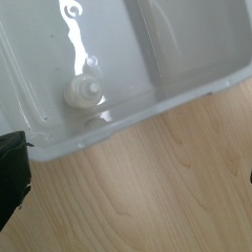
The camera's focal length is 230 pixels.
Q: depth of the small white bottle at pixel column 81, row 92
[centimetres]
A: About 23.8 cm.
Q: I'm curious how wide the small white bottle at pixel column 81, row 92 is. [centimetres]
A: About 3.8 cm.
